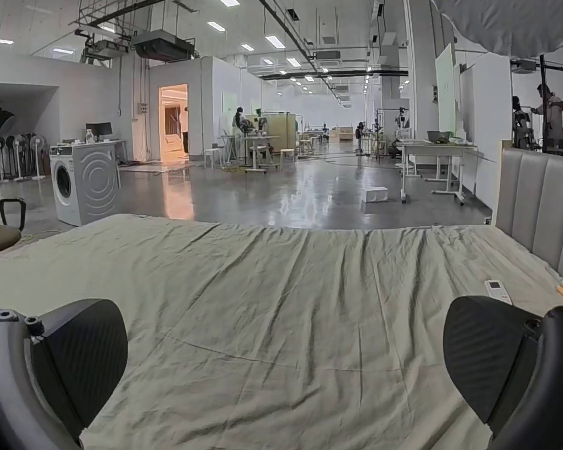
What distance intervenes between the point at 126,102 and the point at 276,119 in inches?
169.60

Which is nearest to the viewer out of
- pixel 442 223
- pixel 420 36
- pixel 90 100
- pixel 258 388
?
pixel 258 388

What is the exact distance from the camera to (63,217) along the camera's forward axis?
247.6cm

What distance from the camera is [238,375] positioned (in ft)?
1.61

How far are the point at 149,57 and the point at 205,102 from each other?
2.06 m

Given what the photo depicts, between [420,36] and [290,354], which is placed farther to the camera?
[420,36]

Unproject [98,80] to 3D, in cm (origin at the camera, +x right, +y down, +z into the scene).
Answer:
(-516.1, -370.0, 600.9)

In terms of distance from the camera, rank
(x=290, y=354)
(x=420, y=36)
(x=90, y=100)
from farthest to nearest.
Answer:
(x=90, y=100)
(x=420, y=36)
(x=290, y=354)

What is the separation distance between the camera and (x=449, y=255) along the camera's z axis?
0.88 m

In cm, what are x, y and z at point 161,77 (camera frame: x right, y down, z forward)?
(-352.6, -406.1, 682.9)

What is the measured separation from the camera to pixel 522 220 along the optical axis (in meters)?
0.81

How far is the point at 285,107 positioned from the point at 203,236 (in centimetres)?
701.2

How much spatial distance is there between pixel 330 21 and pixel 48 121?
8.32m

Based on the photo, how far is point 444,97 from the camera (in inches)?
138.83

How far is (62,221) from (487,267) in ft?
11.78

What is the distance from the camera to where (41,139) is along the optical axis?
16.457ft

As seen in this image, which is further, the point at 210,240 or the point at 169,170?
the point at 169,170

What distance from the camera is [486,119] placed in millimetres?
2515

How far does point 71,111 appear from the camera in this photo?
5.44 meters

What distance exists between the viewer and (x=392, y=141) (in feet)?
22.45

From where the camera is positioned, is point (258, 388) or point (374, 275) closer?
point (258, 388)

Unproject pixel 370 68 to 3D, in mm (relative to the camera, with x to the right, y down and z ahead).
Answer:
(2517, -4261, 6759)

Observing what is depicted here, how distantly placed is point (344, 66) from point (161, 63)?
545.0cm
